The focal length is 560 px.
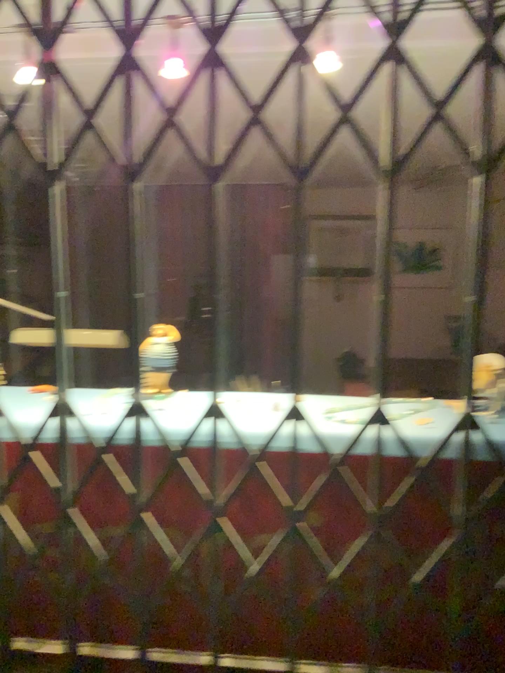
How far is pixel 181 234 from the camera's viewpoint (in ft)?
14.1

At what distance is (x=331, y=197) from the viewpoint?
4.61 m

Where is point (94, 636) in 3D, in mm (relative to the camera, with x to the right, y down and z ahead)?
(-342, 671, 1225)

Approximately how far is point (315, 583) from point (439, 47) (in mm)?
1507

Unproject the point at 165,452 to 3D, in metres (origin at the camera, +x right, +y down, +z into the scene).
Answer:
(-0.18, 0.25, 1.15)

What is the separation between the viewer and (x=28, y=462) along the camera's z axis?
1.15 metres

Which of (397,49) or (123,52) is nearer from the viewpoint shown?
(123,52)

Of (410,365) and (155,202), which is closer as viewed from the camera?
(410,365)

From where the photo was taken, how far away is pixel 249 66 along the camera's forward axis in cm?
174

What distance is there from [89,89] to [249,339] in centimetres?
279

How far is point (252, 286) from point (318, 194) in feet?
3.28

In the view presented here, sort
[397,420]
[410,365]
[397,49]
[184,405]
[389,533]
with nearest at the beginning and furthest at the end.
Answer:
[389,533], [397,420], [184,405], [397,49], [410,365]

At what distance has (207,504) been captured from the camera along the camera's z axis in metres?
1.13

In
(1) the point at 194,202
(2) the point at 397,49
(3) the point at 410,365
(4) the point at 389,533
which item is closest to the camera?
(4) the point at 389,533

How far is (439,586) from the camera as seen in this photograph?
1.09m

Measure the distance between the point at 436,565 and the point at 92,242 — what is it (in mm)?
3720

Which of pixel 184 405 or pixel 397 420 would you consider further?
pixel 184 405

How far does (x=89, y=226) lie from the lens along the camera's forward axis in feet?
13.9

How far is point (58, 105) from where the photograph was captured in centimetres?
219

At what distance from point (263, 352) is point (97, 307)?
1346 mm

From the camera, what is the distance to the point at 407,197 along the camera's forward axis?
14.9 feet

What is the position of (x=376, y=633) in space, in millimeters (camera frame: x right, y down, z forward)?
(250, 612, 1128)

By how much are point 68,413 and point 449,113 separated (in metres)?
2.06
